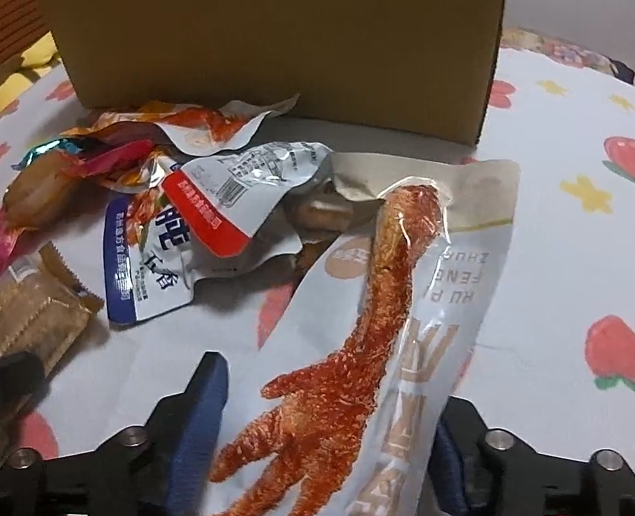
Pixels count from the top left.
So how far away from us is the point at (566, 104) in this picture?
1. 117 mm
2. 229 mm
2. 229 mm

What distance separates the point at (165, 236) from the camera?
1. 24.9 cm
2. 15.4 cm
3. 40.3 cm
2. 15.4 cm

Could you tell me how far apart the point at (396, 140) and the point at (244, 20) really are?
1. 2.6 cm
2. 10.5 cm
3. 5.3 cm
2. 10.5 cm

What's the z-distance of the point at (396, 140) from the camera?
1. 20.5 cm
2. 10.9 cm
1. 20.5 cm

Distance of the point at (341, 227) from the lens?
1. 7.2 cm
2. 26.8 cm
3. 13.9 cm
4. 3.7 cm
3. 13.9 cm

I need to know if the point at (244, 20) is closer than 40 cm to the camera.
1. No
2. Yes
2. Yes

